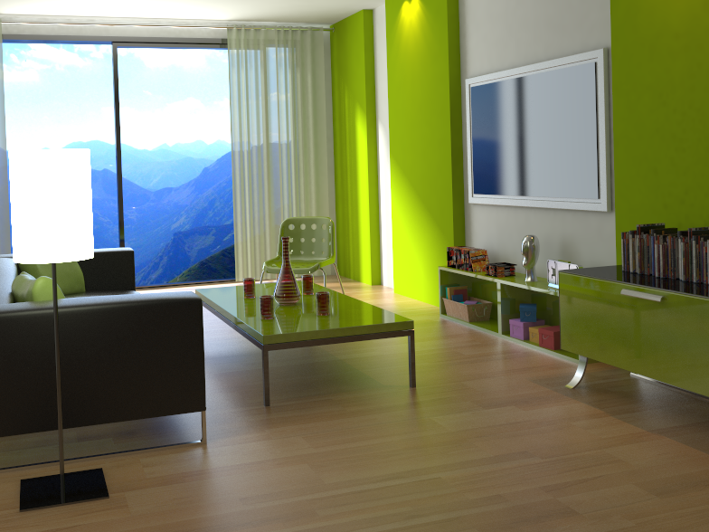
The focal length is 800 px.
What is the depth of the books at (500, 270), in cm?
542.7
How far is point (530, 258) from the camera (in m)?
5.077
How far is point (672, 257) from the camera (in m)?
3.737
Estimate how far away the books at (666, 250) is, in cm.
382.4
